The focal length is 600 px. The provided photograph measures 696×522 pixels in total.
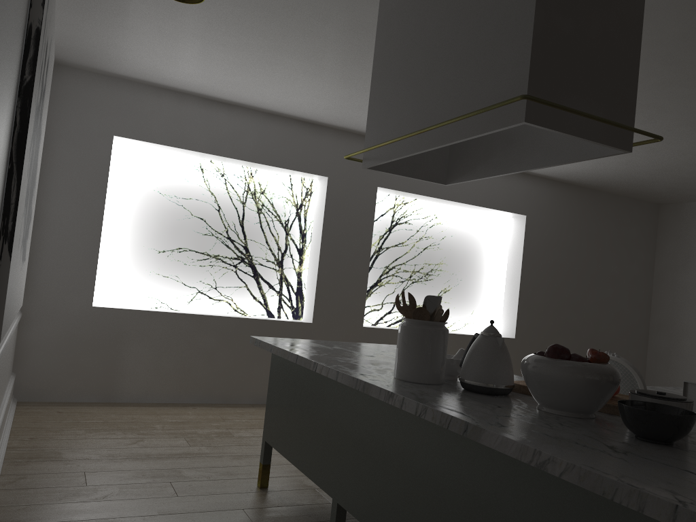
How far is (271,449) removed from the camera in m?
2.95

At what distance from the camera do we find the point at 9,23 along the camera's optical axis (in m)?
1.36

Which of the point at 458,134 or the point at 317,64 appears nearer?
the point at 458,134

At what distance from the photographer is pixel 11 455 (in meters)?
3.02

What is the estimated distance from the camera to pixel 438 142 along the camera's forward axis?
1.89m

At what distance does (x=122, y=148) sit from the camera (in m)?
4.84

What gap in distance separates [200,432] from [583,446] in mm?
2990

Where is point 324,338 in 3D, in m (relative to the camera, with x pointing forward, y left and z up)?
(5.18, 0.20, -0.67)

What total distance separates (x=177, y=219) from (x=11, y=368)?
1688 mm

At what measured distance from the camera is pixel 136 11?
10.6 ft

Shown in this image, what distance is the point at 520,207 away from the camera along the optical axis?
615 cm

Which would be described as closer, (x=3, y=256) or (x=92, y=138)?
(x=3, y=256)

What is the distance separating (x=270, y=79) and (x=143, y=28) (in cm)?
93

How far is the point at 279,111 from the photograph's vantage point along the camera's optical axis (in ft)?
15.9

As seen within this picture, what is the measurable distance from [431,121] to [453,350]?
4.13 m

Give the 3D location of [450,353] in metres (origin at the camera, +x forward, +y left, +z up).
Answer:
(5.77, -0.99, -0.89)

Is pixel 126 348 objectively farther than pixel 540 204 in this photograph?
No

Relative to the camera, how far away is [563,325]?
642 centimetres

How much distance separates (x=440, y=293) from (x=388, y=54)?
4.18 metres

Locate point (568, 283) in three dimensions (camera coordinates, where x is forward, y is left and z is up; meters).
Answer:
(6.44, -2.36, -0.24)

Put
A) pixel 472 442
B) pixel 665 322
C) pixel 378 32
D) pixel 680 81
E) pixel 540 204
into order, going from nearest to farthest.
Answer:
pixel 472 442, pixel 378 32, pixel 680 81, pixel 540 204, pixel 665 322

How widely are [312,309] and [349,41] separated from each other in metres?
2.45

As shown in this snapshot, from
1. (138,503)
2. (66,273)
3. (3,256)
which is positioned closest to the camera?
(3,256)
